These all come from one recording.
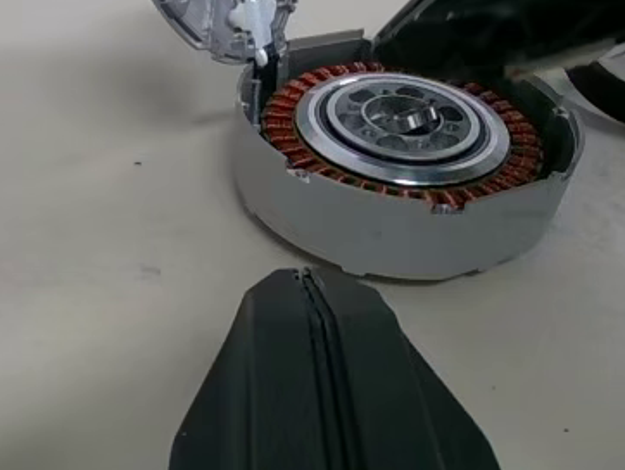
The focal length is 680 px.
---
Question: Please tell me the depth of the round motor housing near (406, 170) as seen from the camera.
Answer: I'd estimate 6.8 inches.

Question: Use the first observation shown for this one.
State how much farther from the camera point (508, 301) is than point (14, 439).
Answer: Approximately 1.9 inches.

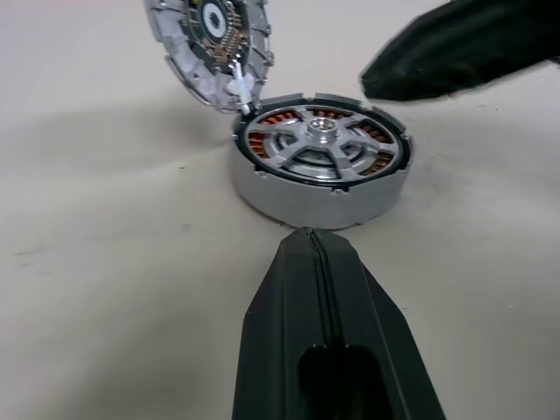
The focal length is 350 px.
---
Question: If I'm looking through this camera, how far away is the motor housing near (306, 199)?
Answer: 5.9 inches, roughly.

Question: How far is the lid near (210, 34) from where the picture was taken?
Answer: 6.7 inches or so.

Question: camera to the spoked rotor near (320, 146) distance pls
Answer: Estimated at 6.6 inches.

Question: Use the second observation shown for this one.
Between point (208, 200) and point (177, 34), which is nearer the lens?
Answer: It's point (177, 34).

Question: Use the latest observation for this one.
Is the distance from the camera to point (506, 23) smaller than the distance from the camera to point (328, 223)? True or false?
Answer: true

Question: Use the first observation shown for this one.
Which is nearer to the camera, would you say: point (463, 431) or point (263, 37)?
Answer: The closer one is point (463, 431).

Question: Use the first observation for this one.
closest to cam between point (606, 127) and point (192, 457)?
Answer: It's point (192, 457).

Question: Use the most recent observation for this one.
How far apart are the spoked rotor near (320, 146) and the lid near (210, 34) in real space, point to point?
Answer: About 3.1 inches.

